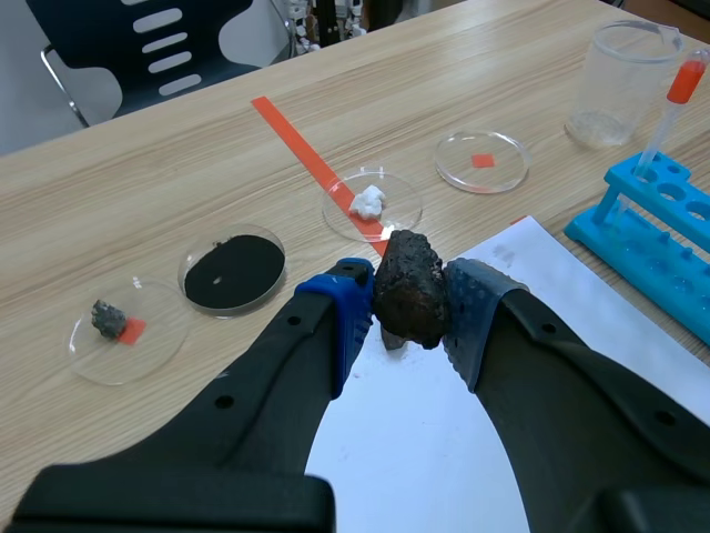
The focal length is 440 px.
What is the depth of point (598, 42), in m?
0.388
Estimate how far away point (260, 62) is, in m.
1.536
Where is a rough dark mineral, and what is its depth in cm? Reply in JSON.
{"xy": [411, 304], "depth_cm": 13.1}
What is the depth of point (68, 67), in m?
0.877
